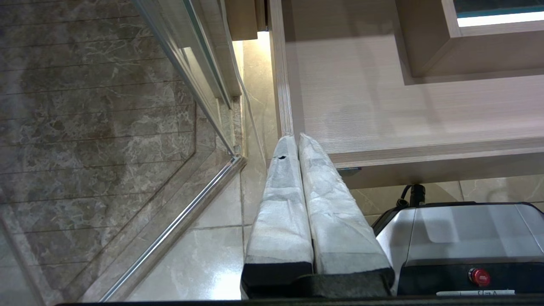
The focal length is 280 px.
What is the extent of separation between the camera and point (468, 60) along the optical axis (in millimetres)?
380

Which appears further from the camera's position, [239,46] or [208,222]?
[239,46]

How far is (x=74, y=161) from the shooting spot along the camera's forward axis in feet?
1.94

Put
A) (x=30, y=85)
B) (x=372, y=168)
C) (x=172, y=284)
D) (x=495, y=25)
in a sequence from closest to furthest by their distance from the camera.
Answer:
(x=372, y=168), (x=495, y=25), (x=172, y=284), (x=30, y=85)

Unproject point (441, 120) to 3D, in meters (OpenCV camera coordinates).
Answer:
(0.268, -0.062, 0.406)

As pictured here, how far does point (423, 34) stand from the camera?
37.4 cm

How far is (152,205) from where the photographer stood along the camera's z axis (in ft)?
1.85

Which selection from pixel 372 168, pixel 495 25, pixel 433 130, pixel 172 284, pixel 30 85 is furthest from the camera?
pixel 30 85

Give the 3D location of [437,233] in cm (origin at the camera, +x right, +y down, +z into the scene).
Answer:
(23.8, 10.0, 37.0)

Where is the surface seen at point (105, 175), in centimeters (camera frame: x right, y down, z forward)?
(-33.9, 3.1, 58.1)

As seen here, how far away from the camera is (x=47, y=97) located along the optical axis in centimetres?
63.1

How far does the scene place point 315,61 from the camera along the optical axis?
0.43 m

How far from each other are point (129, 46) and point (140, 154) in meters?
0.28

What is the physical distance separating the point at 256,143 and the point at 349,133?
0.26m

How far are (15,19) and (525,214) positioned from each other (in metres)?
1.11

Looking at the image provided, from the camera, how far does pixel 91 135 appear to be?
1.990 feet

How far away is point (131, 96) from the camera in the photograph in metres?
0.63

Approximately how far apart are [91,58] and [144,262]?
0.49 meters

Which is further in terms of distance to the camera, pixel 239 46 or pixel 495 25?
pixel 239 46

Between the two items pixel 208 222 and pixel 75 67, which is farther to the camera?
pixel 75 67

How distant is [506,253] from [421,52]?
0.983 ft

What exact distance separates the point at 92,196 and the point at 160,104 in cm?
24.2

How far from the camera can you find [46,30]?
67.2 cm
